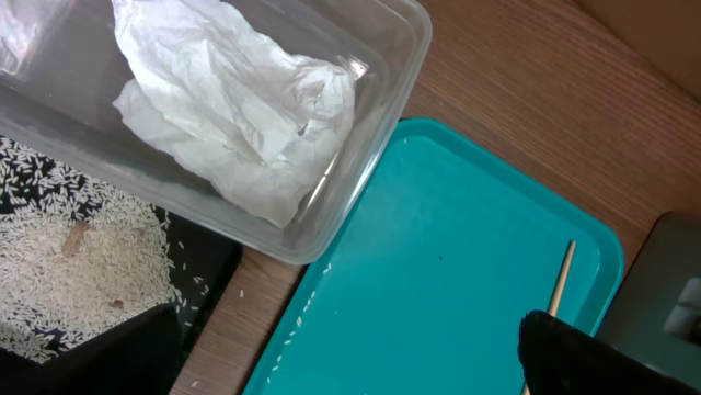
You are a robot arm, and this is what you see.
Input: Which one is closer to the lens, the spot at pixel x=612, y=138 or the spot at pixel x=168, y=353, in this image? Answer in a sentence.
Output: The spot at pixel x=168, y=353 is closer to the camera.
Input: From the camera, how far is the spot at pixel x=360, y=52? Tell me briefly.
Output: Somewhere near 317mm.
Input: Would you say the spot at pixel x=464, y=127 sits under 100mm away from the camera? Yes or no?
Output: No
